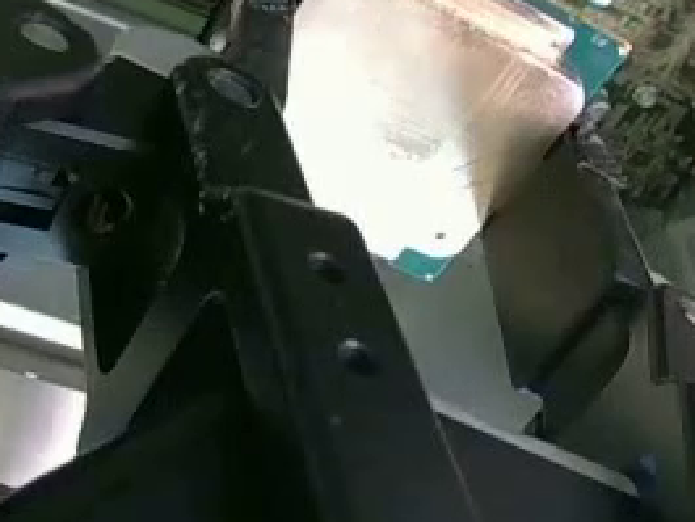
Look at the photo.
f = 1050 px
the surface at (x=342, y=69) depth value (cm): 14
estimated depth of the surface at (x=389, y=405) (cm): 8
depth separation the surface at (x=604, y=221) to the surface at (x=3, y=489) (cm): 26
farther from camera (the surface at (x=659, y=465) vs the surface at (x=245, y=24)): surface at (x=245, y=24)
